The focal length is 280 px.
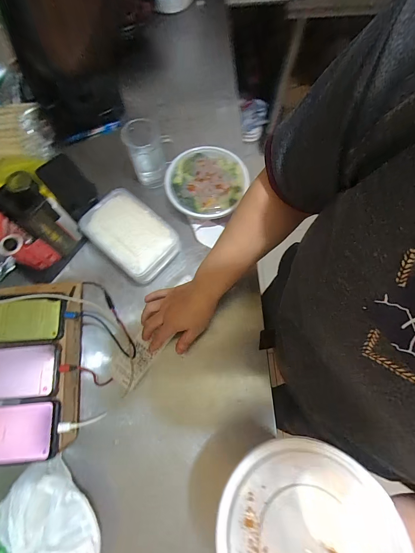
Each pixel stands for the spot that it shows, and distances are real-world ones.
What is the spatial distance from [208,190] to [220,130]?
3.820ft

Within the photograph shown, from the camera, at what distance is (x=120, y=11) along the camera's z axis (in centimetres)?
70.4

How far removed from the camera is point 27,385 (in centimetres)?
40.8

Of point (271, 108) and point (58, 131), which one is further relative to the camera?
point (271, 108)

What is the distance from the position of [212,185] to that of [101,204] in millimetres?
212

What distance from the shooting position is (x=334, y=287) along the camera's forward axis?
237 mm

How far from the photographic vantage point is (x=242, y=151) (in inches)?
68.75

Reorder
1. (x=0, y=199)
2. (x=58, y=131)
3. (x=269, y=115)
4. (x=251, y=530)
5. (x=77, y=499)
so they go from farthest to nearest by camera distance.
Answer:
1. (x=269, y=115)
2. (x=58, y=131)
3. (x=0, y=199)
4. (x=77, y=499)
5. (x=251, y=530)

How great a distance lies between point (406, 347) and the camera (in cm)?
21.0

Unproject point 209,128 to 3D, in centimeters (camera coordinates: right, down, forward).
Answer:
(1.1, -78.3, 150.8)

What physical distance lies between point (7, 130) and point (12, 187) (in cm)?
28.1

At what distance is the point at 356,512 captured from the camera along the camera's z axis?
0.257m

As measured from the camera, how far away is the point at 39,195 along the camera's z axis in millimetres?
469

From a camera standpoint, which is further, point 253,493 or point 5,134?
point 5,134

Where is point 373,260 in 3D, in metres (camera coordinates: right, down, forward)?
(0.121, -0.012, 0.208)

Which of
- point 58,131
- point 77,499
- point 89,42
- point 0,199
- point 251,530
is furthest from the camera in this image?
point 58,131

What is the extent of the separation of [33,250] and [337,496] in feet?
1.759

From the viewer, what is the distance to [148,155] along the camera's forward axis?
0.546 meters

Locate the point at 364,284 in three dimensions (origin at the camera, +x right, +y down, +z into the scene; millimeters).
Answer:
(119, 6, 217)

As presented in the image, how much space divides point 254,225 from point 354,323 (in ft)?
0.690

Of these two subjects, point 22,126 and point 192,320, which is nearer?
point 192,320

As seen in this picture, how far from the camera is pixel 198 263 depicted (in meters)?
0.567

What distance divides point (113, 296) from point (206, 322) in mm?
195
